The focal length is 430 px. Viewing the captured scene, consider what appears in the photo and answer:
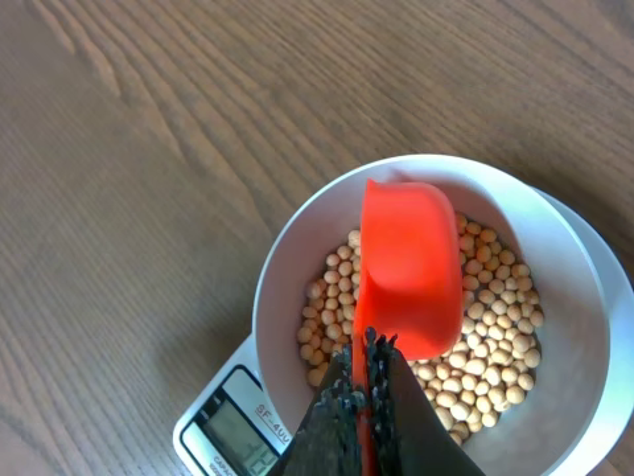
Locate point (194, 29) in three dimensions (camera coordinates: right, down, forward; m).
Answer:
(-0.085, -0.145, 0.306)

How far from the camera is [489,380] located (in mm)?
162

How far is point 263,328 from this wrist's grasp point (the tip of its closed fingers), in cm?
7.4

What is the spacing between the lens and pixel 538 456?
0.136 m

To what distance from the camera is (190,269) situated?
0.267m

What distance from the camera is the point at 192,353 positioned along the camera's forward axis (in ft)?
0.839

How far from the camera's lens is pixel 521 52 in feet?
0.778

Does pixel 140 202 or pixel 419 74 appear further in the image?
pixel 140 202

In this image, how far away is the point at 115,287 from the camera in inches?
11.00

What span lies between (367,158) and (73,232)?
0.201m

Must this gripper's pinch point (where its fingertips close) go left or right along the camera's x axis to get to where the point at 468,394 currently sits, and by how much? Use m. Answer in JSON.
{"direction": "right", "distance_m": 0.051}

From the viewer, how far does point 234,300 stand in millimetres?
255

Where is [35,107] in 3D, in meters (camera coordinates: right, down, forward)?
(-0.206, -0.096, 0.331)

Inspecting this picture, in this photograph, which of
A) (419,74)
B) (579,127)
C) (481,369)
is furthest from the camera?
(419,74)

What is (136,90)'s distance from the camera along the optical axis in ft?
1.011

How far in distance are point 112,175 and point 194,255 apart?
0.087 metres

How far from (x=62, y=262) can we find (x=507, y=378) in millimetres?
278

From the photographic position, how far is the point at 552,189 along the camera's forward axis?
217 millimetres

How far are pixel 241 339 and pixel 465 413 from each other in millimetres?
134

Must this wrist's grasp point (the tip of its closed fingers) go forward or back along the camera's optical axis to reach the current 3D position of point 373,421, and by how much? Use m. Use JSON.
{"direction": "back", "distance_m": 0.025}

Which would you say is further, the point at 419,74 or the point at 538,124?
the point at 419,74

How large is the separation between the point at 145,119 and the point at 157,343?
0.489ft

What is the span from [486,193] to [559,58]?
13.4cm

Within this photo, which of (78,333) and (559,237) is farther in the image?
(78,333)

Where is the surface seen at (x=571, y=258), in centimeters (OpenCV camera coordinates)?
(8.8, 0.7, 14.1)

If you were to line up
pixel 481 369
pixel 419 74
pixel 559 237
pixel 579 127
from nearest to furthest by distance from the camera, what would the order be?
pixel 559 237 < pixel 481 369 < pixel 579 127 < pixel 419 74

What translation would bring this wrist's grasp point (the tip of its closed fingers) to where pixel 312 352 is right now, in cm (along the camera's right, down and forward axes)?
(-1.0, 1.2, 7.9)
